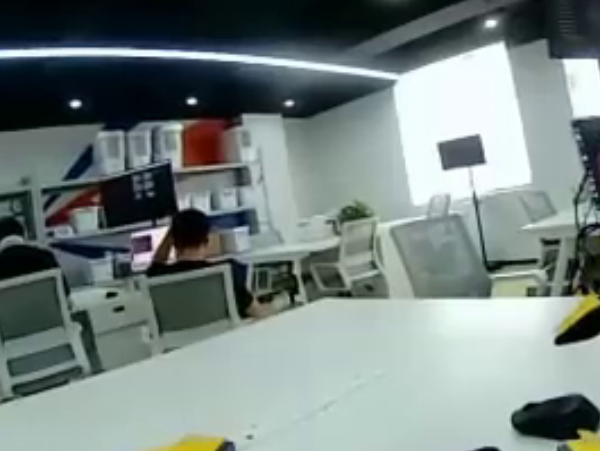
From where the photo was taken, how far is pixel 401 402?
618 mm

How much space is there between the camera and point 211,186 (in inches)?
230.90

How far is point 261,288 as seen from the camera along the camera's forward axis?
4883mm

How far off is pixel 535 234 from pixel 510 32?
3.411 metres

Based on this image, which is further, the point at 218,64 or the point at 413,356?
the point at 218,64

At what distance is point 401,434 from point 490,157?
5.166 meters

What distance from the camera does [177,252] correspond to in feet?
7.400

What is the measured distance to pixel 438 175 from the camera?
5651 mm

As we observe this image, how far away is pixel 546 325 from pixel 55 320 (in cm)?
221.8

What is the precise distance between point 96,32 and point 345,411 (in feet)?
13.660

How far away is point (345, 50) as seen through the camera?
5.267 metres

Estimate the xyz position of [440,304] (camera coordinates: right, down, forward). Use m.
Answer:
(0.338, 0.195, 1.116)

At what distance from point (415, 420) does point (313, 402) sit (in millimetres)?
185

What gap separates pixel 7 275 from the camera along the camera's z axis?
2086mm

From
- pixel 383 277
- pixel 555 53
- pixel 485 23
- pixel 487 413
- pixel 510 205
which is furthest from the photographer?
pixel 510 205

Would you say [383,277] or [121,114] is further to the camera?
[121,114]

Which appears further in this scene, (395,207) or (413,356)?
(395,207)

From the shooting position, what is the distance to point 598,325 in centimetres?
30.7

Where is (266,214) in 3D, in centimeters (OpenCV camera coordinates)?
(-44.5, -14.4, 621.8)

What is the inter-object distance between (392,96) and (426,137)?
0.711 metres

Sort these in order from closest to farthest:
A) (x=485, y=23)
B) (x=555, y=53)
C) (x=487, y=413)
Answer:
(x=487, y=413) < (x=555, y=53) < (x=485, y=23)

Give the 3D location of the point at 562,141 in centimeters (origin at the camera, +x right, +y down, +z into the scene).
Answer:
(275.5, -90.3, 446.0)

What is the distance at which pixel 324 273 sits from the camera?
4.122 m
